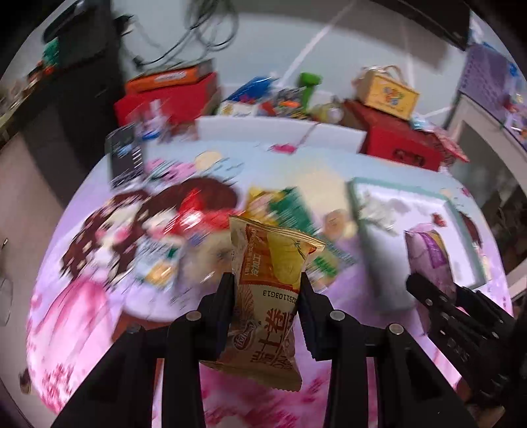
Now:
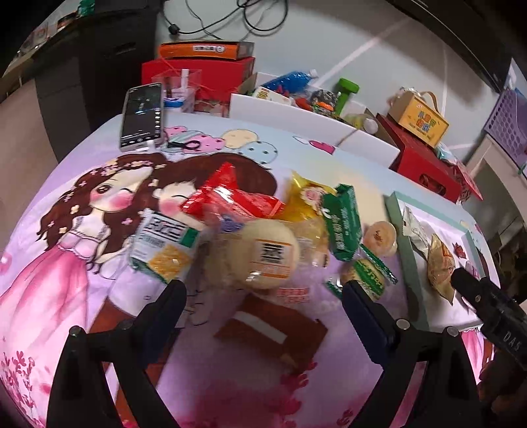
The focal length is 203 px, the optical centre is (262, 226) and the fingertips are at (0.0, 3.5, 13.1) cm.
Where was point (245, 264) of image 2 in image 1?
[206, 267]
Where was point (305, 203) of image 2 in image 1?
[257, 210]
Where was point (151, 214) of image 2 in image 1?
[146, 239]
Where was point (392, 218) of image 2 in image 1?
[354, 202]
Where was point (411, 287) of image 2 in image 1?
[372, 265]
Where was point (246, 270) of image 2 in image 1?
[208, 271]
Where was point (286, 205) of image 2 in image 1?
[245, 213]
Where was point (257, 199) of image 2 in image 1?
[221, 213]
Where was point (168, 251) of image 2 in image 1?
[159, 266]
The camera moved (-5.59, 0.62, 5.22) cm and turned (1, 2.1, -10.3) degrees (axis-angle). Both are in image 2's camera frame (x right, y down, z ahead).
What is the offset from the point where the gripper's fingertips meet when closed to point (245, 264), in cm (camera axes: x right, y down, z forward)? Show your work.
Match in image 1: (206, 267)
Lens distortion: small
Without the rotation = (206, 267) rotated by (-1, -2.1, 10.3) degrees = (191, 260)
Disparity in x = 191 - 245 = -54 px
Pixels from centre = 191 - 262 = -71 px
Depth = (focal length * move right - pixels from centre * move ahead) / disparity = (203 * (-5.59) - (-71) * 5.22) / (-54) = (-1134.77 - (-370.62)) / (-54) = -764.15 / (-54) = 14.2 cm
Right of the camera = (x - centre x) * depth / focal length = (245 - 262) * 14.2 / 203 = -1.2 cm
Down from the camera = (y - centre y) * depth / focal length = (264 - 226) * 14.2 / 203 = 2.7 cm
From the fingertips = (right, down, depth) - fingertips = (-1.2, 2.7, 14.2) - (0.0, 3.5, 13.1) = (-1.2, -0.8, 1.1) cm
Would the fingertips close on that exact spot? maybe
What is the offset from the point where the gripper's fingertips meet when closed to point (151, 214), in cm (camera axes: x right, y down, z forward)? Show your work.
Match in image 1: (146, 239)
Lens distortion: too large to triangulate
Estimated depth ≈ 17.2 cm
Right of the camera ≈ -10.6 cm
Down from the camera ≈ -1.2 cm
From the fingertips = (right, down, depth) - fingertips = (-10.6, -1.2, 17.2) - (0.0, 3.5, 13.1) = (-10.6, -4.7, 4.1) cm
Would the fingertips close on that exact spot? no
